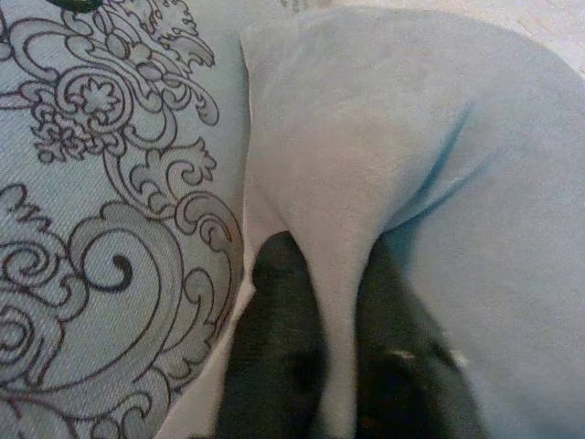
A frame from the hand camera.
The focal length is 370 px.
> Which is further into the scene, the point at (335, 325) or the point at (476, 155)?
The point at (476, 155).
> Distance of the point at (302, 175) from the lens?
8.7cm.
> Tell me how far into the scene the point at (323, 401) sits, measured from the camera.
6.3cm.
> In three-dimensional space, how far apart are the point at (302, 175) and the point at (335, 325)?
3.7cm.
> From this vantage point, how far off is the point at (61, 125)?
12.9cm.
> In terms of depth, which comes first from the camera: the point at (362, 358) or the point at (436, 101)?
The point at (362, 358).
> how far is it the point at (61, 125) to the point at (323, 401)
12.6cm.
